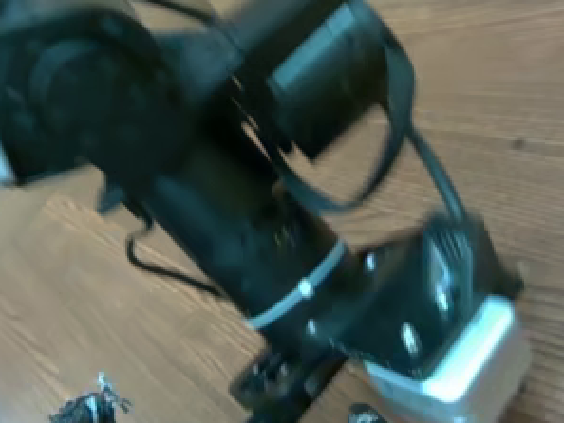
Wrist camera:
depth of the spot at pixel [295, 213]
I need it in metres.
About 0.261 m.

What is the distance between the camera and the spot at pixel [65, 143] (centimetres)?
About 21.1 cm.

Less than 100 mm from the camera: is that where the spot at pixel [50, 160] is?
No.

